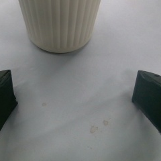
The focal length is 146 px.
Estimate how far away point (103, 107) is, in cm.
10.0
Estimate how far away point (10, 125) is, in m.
0.09
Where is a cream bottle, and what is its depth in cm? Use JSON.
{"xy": [59, 23], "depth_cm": 9.0}
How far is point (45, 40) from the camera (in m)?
0.11
